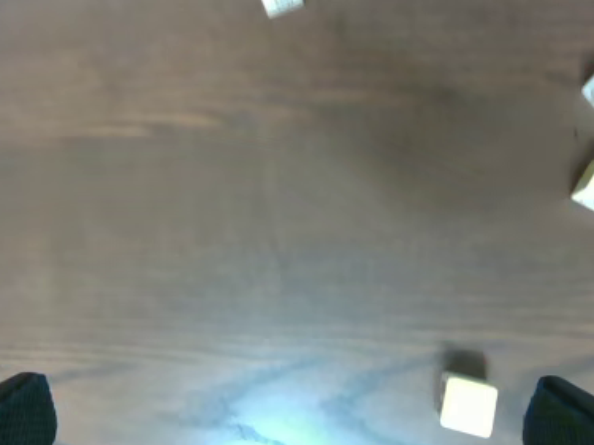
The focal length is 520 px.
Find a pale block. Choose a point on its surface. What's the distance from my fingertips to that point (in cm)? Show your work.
Where the fingertips would meet: pixel (278, 401), depth: about 9.5 cm
Pale block: pixel (468, 398), depth: about 31.9 cm
Ahead = object depth - fingertip depth = 31.9 - 9.5 = 22.4 cm
Right of the fingertips: about 11.5 cm
Down from the fingertips: about 7.8 cm
Straight-line distance = sqrt(ahead^2 + right^2 + down^2) = sqrt(22.4^2 + 11.5^2 + 7.8^2) = 26.4 cm
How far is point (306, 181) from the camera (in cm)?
38.8
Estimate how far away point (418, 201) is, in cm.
37.2
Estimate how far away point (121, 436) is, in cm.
38.2
